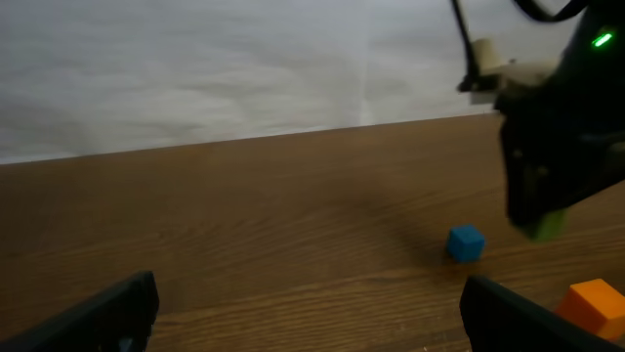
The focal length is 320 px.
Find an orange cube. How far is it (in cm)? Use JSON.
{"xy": [591, 307], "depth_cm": 21.7}
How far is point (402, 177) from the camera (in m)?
0.493
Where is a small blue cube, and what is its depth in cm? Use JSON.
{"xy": [467, 241], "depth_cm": 32.6}
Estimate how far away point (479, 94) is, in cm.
26.1
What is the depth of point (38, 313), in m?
0.293
